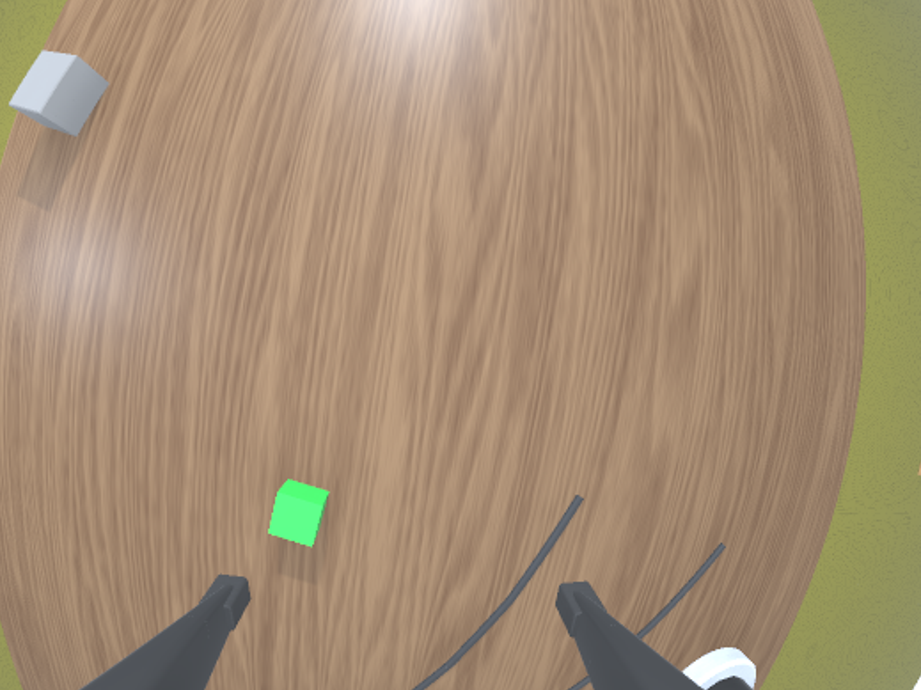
the cube at (x=59, y=91) fingertip range (cm) ... 31.2
point (x=366, y=687) distance from fingertips (cm) ... 15.9
offset from gripper axis to point (x=350, y=637) (cm; count left and up as positive) ... [3.1, -9.2]
wrist-cam vertical offset from the tool axis to point (x=316, y=59) (cm; positive means up) ... 23.6
the cube at (x=299, y=511) lateral position vs fingertips (cm; positive means left) ... 4.9
fingertip plane to the cube at (x=299, y=511) (cm) ... 7.1
point (x=316, y=59) camera distance (cm) ... 19.5
